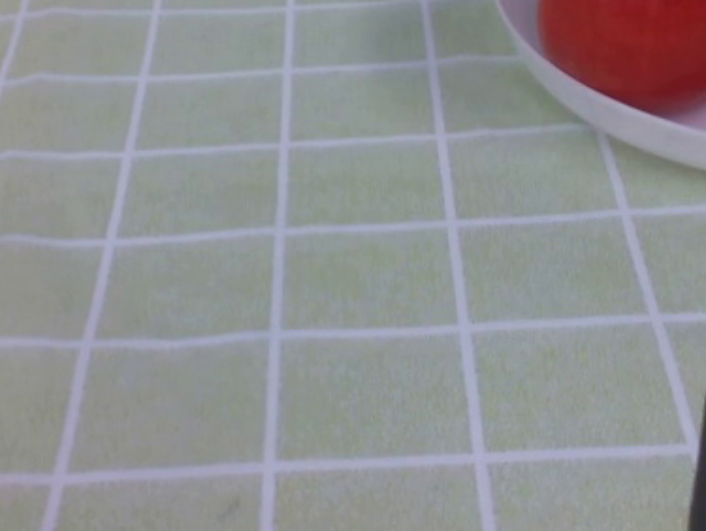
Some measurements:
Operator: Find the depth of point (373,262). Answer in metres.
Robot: Somewhere near 0.310m.
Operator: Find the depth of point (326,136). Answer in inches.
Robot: Maybe 13.8in.
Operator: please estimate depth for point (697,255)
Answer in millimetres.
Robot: Maybe 303mm.
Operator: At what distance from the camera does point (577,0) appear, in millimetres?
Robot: Looks like 305mm.
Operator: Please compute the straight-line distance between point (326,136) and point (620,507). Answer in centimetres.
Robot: About 15.1cm.
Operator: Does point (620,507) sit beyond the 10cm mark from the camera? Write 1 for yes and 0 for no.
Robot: 1
